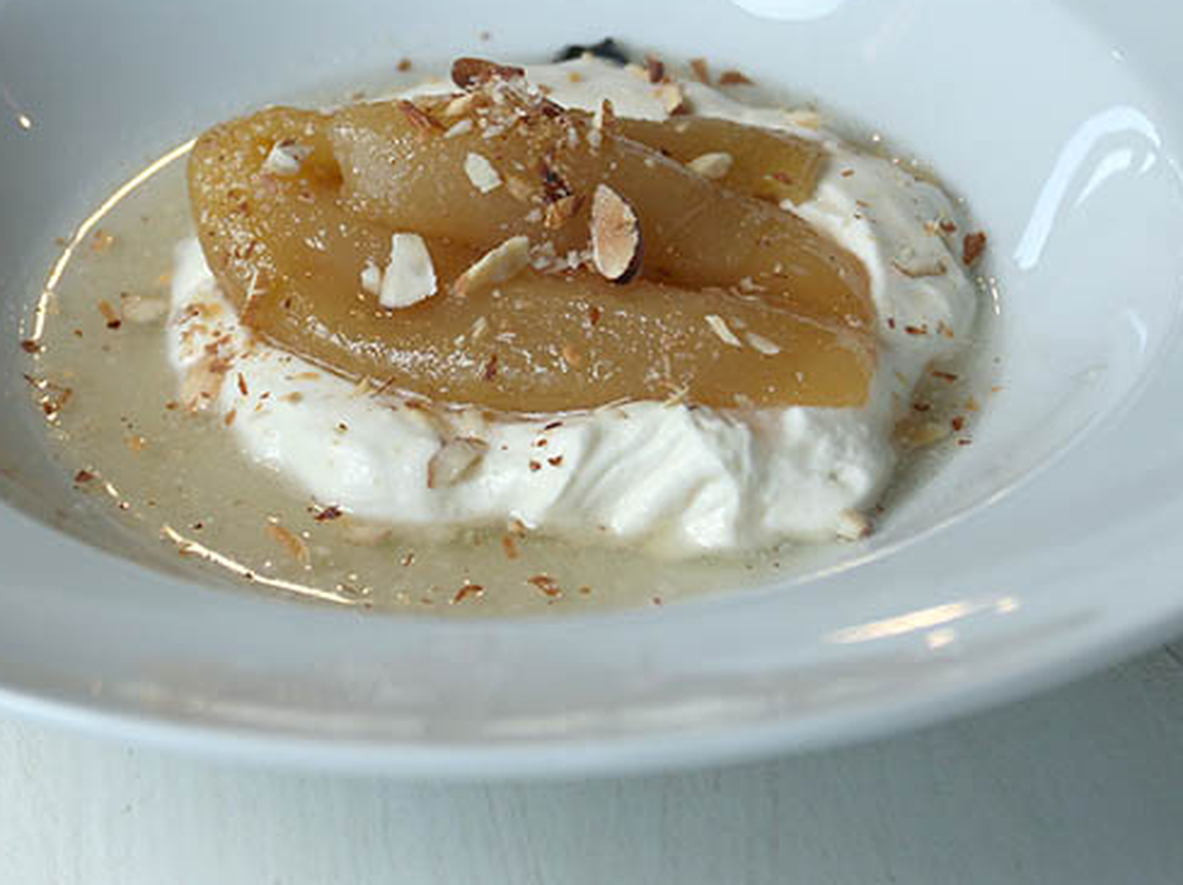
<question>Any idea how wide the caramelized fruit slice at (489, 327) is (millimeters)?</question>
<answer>29 mm</answer>
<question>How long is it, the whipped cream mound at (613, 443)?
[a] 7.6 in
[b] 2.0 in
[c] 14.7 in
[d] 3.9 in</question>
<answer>d</answer>
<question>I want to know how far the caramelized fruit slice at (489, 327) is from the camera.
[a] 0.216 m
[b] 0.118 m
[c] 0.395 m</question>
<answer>c</answer>
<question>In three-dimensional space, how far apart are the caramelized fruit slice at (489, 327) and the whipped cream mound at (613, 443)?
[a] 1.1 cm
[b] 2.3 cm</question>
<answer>b</answer>
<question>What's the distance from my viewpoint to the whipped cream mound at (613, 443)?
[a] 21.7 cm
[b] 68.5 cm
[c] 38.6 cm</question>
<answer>c</answer>
